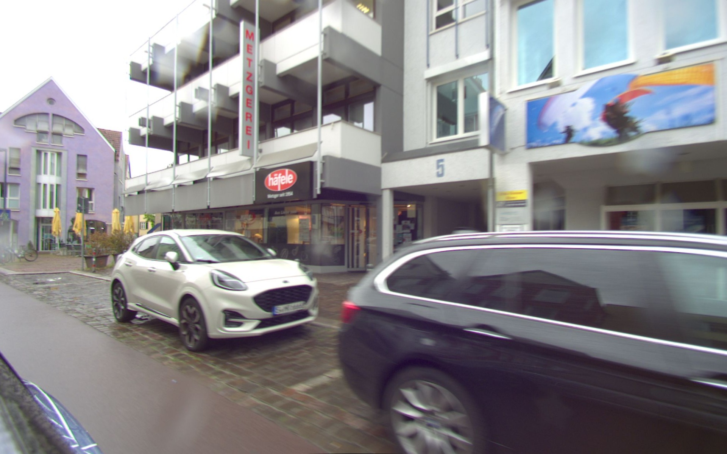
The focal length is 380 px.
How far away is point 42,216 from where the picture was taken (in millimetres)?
32595

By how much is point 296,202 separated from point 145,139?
9.13 metres

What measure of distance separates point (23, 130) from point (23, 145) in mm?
1221

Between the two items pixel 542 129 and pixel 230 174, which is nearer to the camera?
pixel 542 129

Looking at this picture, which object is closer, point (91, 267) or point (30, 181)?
point (91, 267)

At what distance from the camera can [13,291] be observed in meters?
9.91

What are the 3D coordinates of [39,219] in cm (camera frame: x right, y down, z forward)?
(-2771, -56, 3285)

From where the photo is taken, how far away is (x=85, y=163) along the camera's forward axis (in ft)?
112

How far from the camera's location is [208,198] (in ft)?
46.2

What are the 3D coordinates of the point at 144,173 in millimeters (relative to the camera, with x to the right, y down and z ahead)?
(-11239, -2666, 19944)

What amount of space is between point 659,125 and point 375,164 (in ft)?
23.3

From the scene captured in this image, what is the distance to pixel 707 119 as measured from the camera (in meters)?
6.04

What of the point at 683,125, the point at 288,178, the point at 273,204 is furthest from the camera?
the point at 273,204

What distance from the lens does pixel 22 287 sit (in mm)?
10694

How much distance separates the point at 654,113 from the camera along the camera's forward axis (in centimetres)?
642

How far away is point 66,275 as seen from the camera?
46.9ft

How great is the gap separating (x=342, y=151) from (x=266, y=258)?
5871 millimetres

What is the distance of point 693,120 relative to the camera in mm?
6148

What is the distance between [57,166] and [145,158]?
872 inches

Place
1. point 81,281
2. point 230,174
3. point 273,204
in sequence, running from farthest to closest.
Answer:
point 273,204 > point 230,174 > point 81,281

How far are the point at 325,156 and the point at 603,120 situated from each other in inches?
251

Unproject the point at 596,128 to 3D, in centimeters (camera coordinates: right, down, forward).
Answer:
(440, -174, 695)

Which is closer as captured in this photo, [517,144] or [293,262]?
[293,262]
